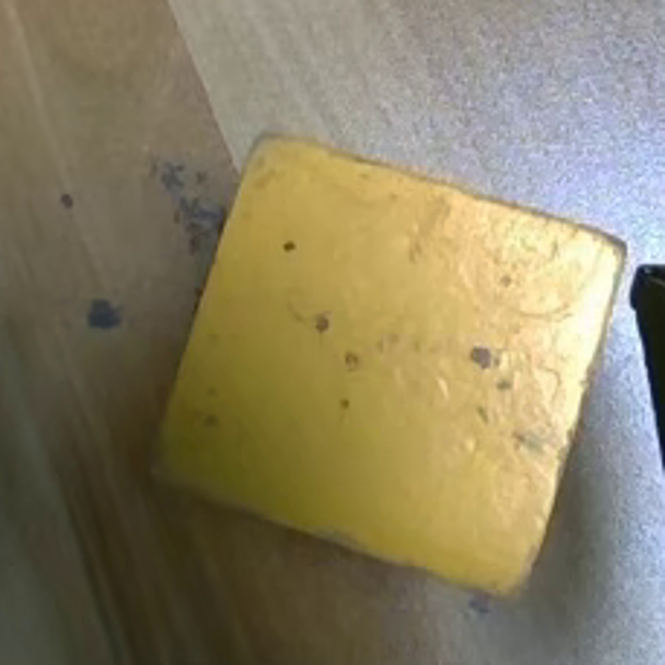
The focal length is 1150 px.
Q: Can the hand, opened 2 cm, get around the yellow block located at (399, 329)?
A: no
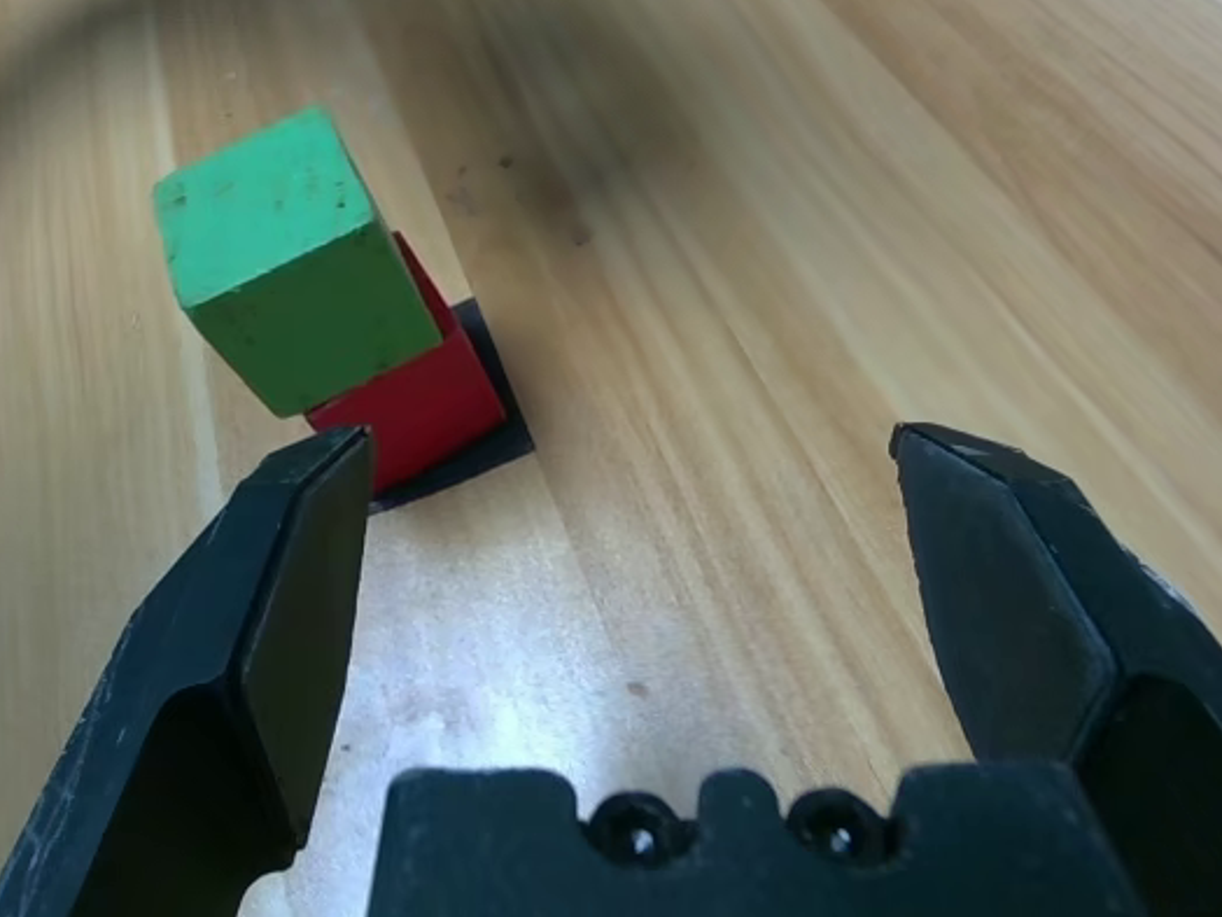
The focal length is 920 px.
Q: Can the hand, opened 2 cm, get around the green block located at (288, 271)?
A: no
